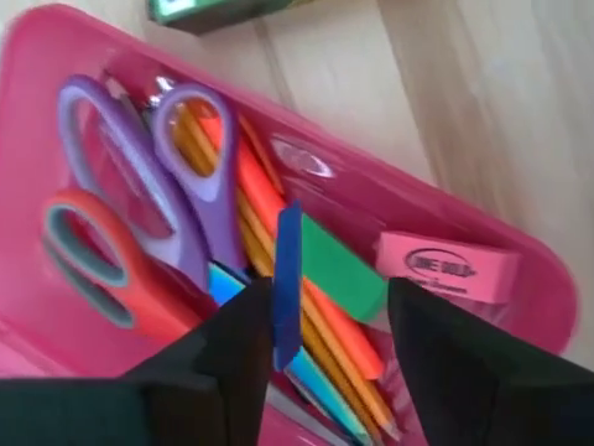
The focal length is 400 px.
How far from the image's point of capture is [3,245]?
18.2 cm

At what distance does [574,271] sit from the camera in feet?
0.480

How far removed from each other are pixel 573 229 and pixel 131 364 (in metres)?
0.195

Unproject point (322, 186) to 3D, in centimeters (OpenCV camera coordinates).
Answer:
(1.0, -1.5, 16.4)

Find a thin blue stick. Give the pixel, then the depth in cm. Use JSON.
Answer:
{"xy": [288, 279], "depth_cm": 10.3}

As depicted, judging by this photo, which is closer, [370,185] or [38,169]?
[370,185]

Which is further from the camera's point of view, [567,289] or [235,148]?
[235,148]

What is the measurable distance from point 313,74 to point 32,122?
4.66 inches

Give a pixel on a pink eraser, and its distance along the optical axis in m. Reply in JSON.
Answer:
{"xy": [443, 263], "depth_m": 0.149}

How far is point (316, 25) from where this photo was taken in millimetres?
155

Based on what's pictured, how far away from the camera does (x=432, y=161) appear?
0.153 metres

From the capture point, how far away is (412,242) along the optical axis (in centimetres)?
15.1

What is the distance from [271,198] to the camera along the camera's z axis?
0.159 m

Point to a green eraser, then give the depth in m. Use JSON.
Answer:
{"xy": [344, 270], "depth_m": 0.152}

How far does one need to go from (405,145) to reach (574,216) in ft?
0.215

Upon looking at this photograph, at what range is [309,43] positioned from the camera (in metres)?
0.157

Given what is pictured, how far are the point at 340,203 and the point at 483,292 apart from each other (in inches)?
2.48

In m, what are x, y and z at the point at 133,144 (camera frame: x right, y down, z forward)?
(-0.065, -0.031, 0.158)

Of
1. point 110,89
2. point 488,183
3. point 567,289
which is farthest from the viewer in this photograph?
point 110,89

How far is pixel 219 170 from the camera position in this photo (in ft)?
0.505
